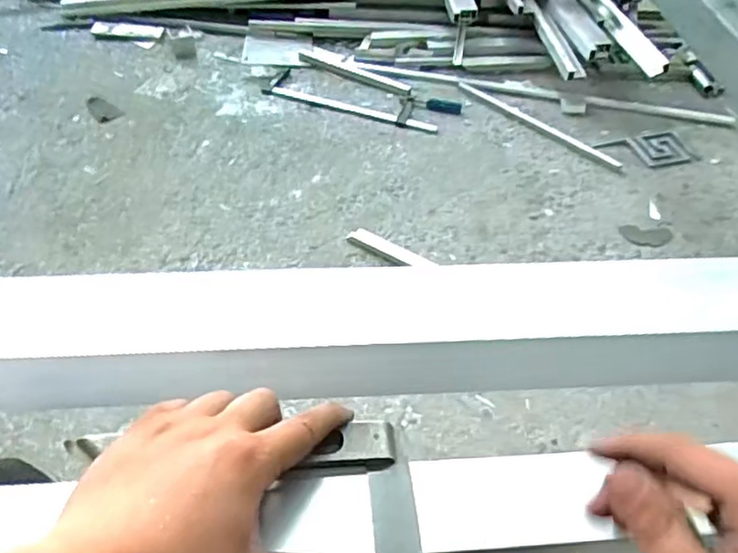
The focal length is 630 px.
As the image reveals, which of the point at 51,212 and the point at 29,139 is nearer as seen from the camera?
the point at 51,212

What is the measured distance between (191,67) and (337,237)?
2.846ft

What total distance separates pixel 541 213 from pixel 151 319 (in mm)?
878

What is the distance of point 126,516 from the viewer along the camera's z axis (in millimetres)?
275

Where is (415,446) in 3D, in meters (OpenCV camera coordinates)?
(0.072, 0.268, 1.001)

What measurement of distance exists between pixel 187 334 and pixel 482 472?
915 mm

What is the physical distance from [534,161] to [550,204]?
17.3 centimetres

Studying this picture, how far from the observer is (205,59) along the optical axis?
1884 mm

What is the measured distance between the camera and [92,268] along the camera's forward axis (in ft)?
4.027

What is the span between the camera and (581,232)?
141.2 centimetres

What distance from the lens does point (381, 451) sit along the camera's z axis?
355 millimetres

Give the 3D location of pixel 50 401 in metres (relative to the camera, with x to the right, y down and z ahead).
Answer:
(-0.519, 0.203, 1.017)

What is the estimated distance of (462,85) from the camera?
1.876 metres

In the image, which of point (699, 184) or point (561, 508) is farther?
point (699, 184)

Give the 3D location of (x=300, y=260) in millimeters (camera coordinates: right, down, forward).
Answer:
(-138, -32, 1277)

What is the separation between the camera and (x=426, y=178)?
1519 mm

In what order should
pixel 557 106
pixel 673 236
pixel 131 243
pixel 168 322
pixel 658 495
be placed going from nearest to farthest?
pixel 658 495
pixel 168 322
pixel 131 243
pixel 673 236
pixel 557 106

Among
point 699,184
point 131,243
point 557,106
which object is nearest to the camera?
point 131,243

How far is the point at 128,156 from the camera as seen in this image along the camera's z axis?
150.5 cm

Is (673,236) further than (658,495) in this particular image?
Yes

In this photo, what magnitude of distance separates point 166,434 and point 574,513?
20.6cm

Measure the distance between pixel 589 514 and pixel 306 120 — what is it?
1.462 m

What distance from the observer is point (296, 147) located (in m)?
1.568
